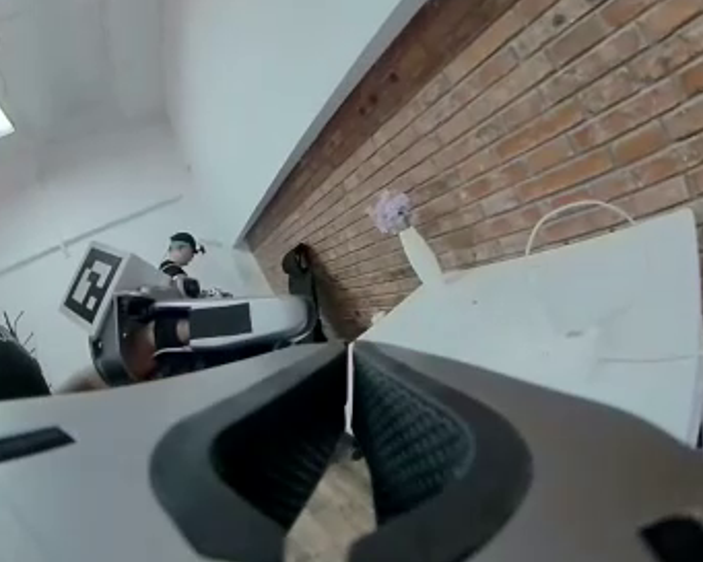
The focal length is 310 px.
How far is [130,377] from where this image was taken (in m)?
0.183

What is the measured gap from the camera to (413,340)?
760mm

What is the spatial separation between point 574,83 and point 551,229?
354mm

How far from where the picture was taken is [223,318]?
0.634 ft

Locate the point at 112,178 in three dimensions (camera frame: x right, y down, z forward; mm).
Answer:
(-2476, -921, 2589)

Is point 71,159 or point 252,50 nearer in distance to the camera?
point 252,50

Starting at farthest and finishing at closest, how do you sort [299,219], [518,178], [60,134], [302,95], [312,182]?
[60,134]
[299,219]
[312,182]
[302,95]
[518,178]

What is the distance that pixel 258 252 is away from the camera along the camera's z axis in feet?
9.182

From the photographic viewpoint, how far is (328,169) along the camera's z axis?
4.247 ft

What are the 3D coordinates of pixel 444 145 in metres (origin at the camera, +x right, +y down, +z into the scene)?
(0.268, -0.375, 0.796)

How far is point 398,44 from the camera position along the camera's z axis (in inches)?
27.41

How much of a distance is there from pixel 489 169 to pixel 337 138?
64.7 centimetres

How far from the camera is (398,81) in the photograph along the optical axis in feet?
2.544

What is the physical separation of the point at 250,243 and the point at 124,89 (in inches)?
77.46

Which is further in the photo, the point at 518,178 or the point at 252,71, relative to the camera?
the point at 252,71

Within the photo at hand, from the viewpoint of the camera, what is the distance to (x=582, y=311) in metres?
0.459

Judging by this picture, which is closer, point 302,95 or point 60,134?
point 302,95

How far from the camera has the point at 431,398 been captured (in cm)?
8.3

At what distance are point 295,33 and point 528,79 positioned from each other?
72.5 centimetres

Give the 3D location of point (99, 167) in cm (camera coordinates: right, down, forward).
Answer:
(-262.7, -101.9, 252.9)

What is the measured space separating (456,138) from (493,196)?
0.188m

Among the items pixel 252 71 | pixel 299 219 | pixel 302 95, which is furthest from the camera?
pixel 299 219

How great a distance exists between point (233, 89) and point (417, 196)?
1098mm
